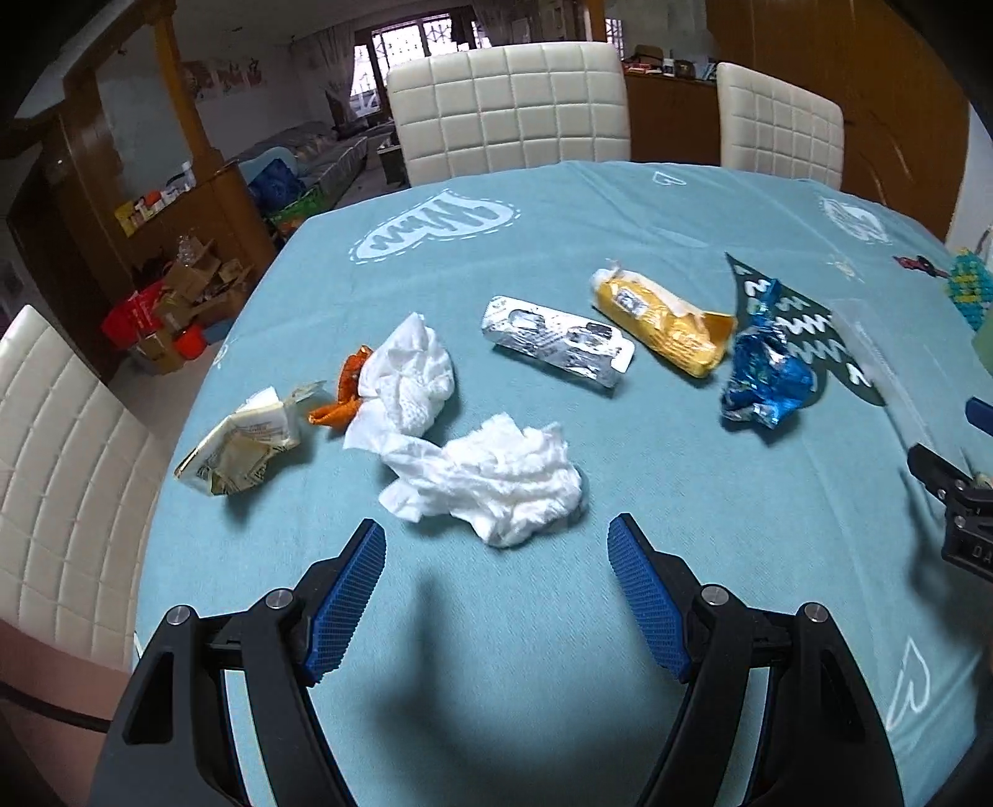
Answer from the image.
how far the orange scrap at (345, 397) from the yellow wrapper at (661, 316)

17.9 cm

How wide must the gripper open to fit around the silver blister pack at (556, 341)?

2.7 cm

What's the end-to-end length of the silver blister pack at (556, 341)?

8.2 cm

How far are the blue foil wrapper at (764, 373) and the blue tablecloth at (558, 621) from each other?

15.0 cm

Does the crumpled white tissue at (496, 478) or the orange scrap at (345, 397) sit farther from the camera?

The orange scrap

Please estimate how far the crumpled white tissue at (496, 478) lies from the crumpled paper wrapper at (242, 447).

13.3 cm

